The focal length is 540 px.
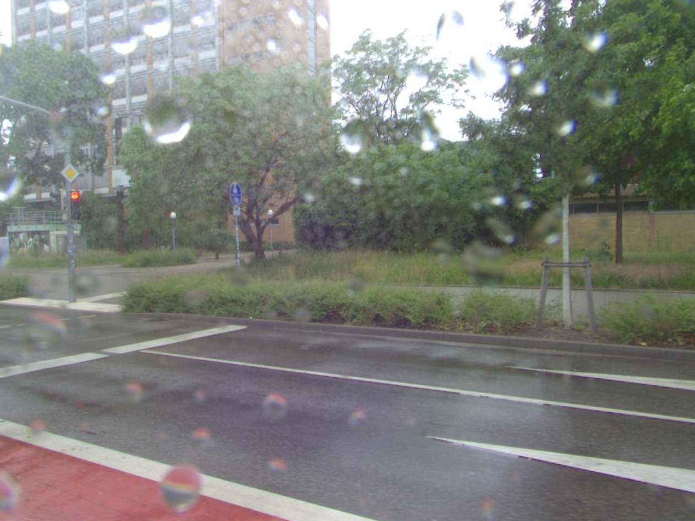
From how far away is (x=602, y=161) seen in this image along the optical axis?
46.7 feet

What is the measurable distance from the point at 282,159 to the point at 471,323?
50.1 feet

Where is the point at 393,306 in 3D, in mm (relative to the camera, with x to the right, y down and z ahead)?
(822, 816, 10077)

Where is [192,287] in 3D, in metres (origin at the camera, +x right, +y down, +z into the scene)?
(-3.57, 0.60, 12.11)

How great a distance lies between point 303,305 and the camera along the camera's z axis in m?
10.6

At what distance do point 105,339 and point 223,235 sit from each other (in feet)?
128

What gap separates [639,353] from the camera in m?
7.88

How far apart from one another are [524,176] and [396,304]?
19.0m

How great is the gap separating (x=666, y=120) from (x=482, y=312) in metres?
6.27

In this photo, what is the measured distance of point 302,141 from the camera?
24.6 meters

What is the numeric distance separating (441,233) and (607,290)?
9.85 m

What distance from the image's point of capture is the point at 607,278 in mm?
14686

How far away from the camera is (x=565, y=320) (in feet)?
30.2

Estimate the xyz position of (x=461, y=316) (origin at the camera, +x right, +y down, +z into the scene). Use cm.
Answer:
(211, 101, 1041)

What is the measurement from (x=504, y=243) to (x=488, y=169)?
18.7 ft

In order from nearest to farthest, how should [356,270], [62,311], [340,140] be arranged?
[62,311]
[356,270]
[340,140]

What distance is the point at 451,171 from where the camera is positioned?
2378 cm

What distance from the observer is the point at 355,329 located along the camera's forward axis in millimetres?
9713

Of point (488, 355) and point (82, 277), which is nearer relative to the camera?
point (488, 355)

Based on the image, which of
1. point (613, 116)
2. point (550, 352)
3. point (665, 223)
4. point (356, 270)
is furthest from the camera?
point (665, 223)

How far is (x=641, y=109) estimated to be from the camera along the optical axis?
338 inches

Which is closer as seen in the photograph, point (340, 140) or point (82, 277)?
point (340, 140)

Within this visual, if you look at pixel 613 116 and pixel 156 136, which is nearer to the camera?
pixel 613 116
